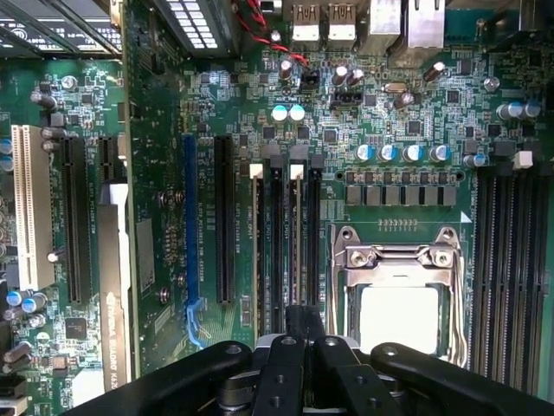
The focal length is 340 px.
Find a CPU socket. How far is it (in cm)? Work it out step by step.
Position in the image: (398, 295)
Edge pixels: (328, 295), (462, 296)
Span in pixels = sqrt((462 - 328)^2 + (296 - 295)^2) = 134 px
True span ≈ 7.5 cm
Depth = focal length * true span / span in pixels = 340 * 7.5 / 134 = 19.0 cm
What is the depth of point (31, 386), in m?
0.20
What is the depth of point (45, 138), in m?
0.17
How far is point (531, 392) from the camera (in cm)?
19.5
